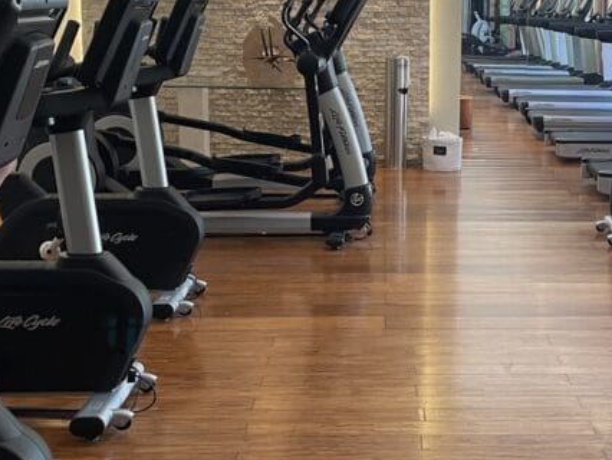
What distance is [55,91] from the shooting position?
2.91m

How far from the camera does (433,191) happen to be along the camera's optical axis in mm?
6946

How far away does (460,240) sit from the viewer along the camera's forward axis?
5.55 metres

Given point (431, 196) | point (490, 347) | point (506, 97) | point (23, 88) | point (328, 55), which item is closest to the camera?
point (23, 88)

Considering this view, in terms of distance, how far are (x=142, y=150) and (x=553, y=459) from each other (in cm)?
206

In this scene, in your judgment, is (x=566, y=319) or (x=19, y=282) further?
(x=566, y=319)

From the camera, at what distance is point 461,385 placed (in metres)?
3.48

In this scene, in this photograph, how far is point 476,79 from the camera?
16622 mm

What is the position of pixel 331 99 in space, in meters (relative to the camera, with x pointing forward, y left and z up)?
(5.34, -0.13, 0.66)

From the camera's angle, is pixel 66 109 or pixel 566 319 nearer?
pixel 66 109

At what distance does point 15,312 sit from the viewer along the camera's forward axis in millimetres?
3149

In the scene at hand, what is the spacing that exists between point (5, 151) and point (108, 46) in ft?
3.64

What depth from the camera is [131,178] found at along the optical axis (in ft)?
18.4

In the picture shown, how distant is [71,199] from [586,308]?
225 cm

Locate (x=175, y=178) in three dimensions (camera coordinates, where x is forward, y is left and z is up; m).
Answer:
(5.83, 0.70, 0.28)

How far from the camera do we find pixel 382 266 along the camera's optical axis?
16.6 feet

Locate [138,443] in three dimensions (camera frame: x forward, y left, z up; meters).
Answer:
(3.11, 0.47, -0.60)

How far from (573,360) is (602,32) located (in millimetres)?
5872

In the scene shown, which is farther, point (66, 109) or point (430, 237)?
point (430, 237)

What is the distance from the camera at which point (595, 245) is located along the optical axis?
5.42 m

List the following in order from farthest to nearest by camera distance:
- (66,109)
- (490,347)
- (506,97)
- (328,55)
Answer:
(506,97), (328,55), (490,347), (66,109)

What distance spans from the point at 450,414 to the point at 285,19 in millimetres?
2849

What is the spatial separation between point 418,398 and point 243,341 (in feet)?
2.82
